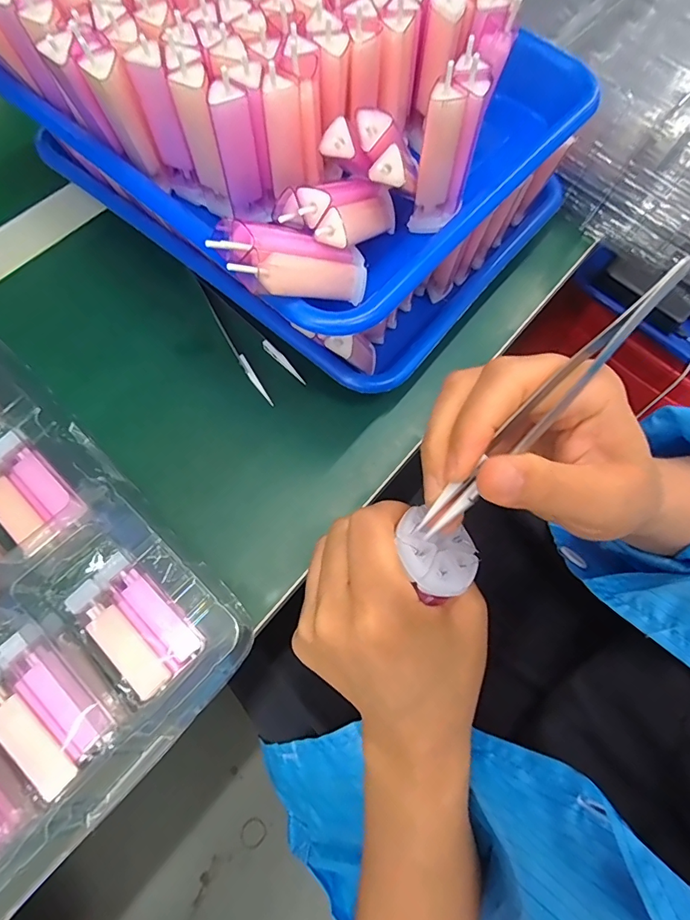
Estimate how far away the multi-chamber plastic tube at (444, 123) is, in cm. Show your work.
Edge pixels: (473, 37), (419, 233)
Actual size ≈ 9.8 cm
Size in the image = √((473 − 419)² + (233 − 37)²) = 203 px
Focal length ≈ 460 px
Depth = focal length × actual size ÷ size in the image = 460 × 9.8 ÷ 203 = 22.2 cm
